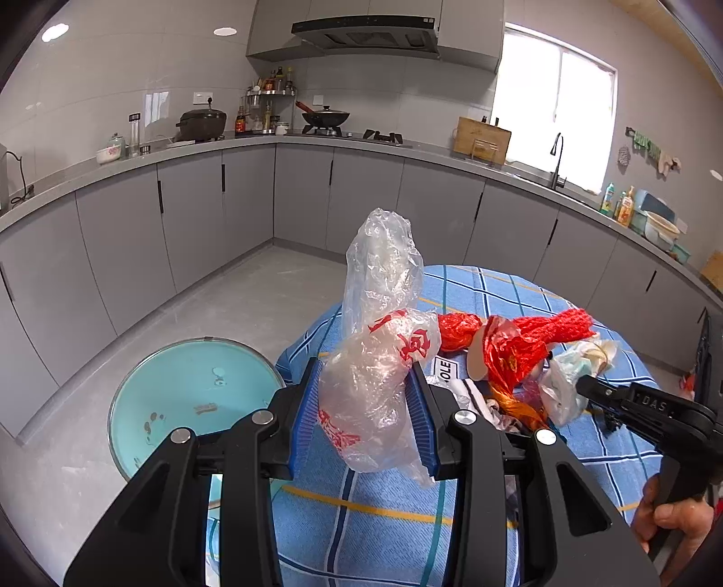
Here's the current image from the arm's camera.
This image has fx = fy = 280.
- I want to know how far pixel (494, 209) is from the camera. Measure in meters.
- 1.27 m
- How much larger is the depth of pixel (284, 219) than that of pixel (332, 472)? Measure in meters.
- 1.56 m
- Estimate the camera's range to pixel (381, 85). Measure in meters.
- 1.57 m
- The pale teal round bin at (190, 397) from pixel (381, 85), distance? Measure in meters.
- 2.11 m
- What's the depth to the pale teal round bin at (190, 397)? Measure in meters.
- 0.34 m
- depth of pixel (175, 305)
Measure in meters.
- 1.21 m
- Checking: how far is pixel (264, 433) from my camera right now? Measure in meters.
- 0.07 m
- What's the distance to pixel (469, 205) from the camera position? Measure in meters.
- 1.31 m
